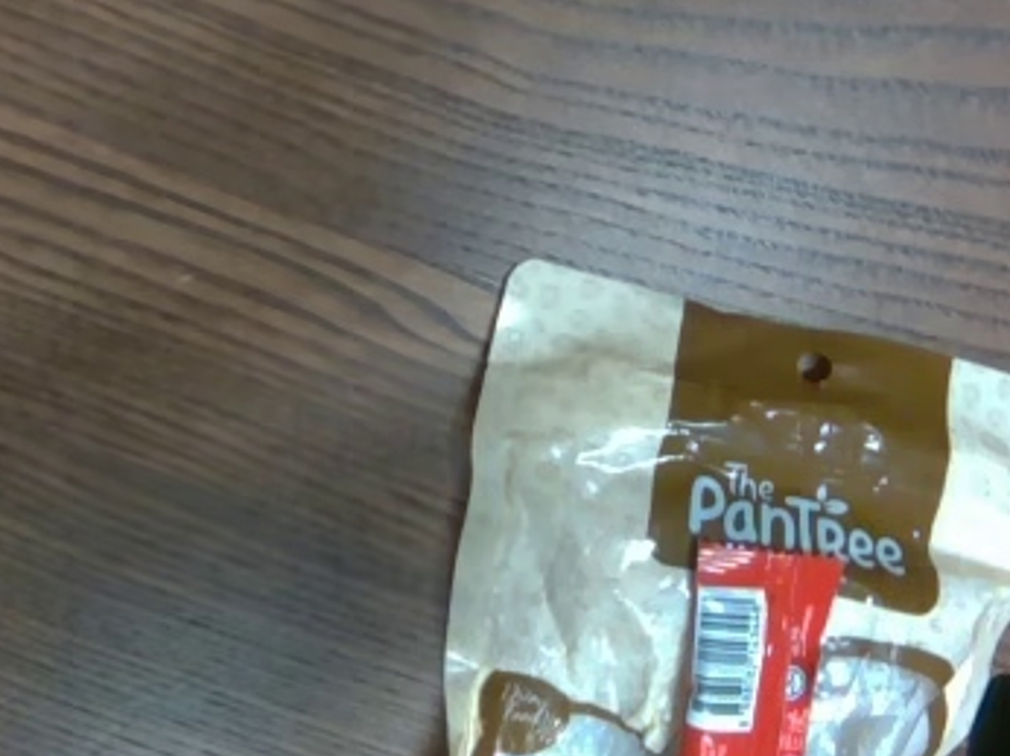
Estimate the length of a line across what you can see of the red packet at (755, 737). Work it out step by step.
Actual span: about 2.7 cm
Endpoints: (687, 729), (803, 743)
Span in the image = sqrt((803 - 687)^2 + (743 - 729)^2) = 117 px
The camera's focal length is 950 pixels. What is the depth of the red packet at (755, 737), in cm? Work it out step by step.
Distance = focal length * actual span / span in the image = 950 * 2.7 / 117 = 21.9 cm
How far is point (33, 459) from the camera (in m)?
0.236
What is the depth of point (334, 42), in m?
0.225
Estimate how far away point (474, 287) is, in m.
0.233
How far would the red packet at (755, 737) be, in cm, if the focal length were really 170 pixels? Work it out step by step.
Distance = focal length * actual span / span in the image = 170 * 2.7 / 117 = 3.9 cm
